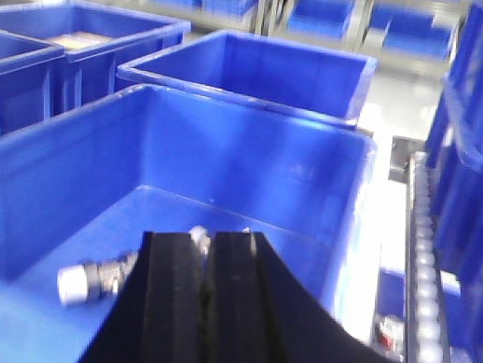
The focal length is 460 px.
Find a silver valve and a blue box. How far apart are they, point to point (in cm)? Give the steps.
Silver valve: pixel (96, 281), depth: about 42.8 cm
Blue box: pixel (231, 146), depth: about 63.2 cm
Difference in the image plane: about 18.4 cm
Depth difference = 63.2 - 42.8 = 20.4 cm
Distance = sqrt(difference in the image plane^2 + depth difference^2) = sqrt(18.4^2 + 20.4^2) = 27.5 cm
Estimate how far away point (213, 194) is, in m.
0.661
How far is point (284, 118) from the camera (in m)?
0.591
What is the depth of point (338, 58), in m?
0.965
